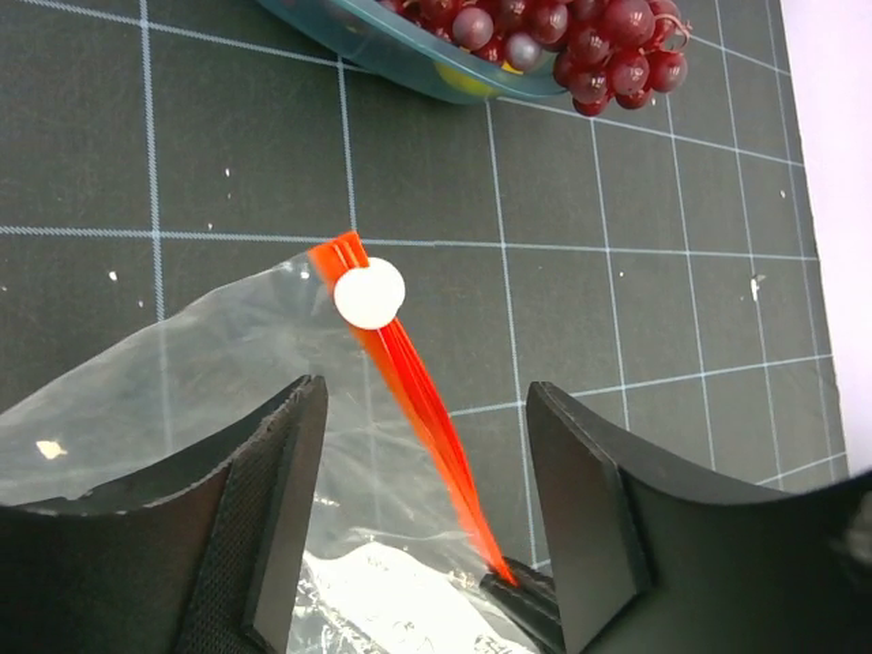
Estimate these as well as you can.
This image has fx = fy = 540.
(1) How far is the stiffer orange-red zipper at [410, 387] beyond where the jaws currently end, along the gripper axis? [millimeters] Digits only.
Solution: 12
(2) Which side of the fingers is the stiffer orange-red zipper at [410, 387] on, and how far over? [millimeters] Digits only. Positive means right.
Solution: -5
